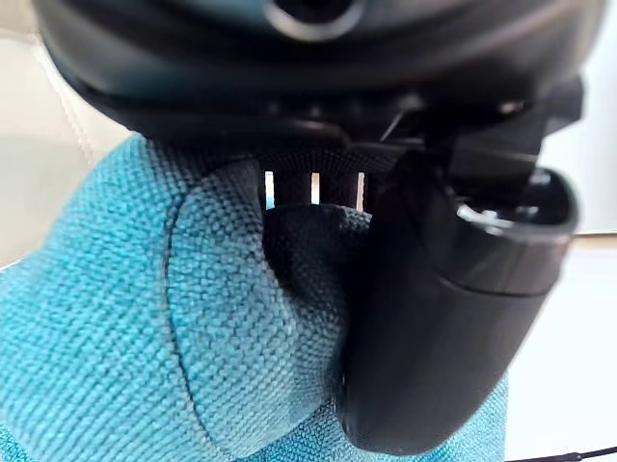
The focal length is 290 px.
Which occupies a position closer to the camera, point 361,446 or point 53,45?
point 53,45

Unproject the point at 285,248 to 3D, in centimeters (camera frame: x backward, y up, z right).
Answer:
(-6.2, -0.1, -0.7)

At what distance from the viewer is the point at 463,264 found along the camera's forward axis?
48 mm

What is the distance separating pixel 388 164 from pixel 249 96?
0.117ft

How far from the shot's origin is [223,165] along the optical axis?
5.8 cm

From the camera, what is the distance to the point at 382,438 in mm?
65

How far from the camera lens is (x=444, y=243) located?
49 millimetres

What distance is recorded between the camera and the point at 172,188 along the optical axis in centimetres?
5.4

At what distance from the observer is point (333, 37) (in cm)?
4.1

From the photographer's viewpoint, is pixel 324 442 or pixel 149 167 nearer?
pixel 149 167

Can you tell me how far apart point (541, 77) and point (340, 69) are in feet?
0.111

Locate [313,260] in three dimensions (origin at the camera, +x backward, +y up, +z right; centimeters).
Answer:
(-6.2, -0.3, -0.1)

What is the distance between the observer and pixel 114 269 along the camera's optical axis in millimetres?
52

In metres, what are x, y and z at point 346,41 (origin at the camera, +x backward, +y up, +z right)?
(-0.041, 0.029, 0.004)

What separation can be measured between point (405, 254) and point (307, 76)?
35 millimetres

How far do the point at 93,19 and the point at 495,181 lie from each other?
0.068 meters

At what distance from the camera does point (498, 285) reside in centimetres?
4.9

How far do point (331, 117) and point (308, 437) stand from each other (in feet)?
0.267

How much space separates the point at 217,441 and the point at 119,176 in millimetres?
56

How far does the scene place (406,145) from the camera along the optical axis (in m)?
0.060
